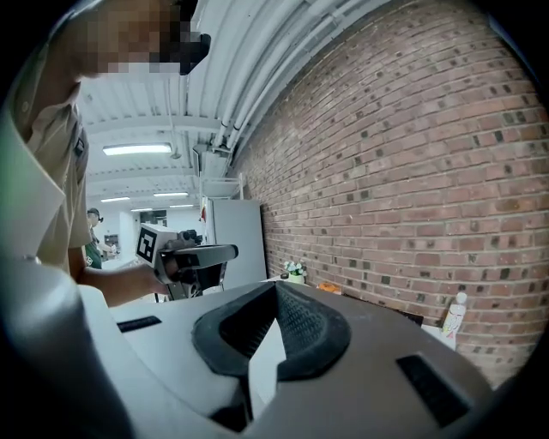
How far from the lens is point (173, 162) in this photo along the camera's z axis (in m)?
2.607

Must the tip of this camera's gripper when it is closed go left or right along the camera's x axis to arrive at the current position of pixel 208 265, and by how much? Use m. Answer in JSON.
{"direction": "left", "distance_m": 0.108}

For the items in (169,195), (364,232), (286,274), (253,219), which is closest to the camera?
(364,232)

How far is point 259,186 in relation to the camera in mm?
1556

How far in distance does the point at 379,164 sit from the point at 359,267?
52.3 cm

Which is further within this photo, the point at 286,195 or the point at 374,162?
the point at 286,195

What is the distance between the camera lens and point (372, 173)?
0.511m

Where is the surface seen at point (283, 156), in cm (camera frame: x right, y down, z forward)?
(5.8, -54.9, 109.1)

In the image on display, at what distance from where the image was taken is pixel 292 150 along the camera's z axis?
0.974m

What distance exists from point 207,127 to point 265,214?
160.5cm

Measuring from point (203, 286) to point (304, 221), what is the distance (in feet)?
2.617

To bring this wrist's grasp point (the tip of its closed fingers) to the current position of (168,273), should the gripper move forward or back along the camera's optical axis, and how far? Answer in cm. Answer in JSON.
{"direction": "forward", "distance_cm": 6.4}

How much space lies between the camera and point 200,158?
222.6 cm

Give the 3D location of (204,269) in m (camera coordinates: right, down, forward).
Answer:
(-0.143, 0.102, 0.228)

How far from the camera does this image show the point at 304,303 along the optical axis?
7.8cm

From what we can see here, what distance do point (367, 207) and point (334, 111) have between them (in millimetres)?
599

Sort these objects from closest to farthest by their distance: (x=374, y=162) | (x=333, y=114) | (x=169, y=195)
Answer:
(x=374, y=162) → (x=333, y=114) → (x=169, y=195)

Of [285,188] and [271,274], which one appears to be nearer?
[285,188]

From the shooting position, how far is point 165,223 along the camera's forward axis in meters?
4.257

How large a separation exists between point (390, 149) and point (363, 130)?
6.90 inches

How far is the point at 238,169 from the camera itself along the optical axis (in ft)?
7.600

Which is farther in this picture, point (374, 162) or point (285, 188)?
point (285, 188)

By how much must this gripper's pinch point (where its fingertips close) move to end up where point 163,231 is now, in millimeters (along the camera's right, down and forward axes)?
(-193, -30, 79)

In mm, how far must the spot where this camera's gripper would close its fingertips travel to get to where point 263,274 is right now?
1419

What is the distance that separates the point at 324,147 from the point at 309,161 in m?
0.149

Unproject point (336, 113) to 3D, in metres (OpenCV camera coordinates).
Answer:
(0.353, -0.619, 0.605)

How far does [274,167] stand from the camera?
1.221 meters
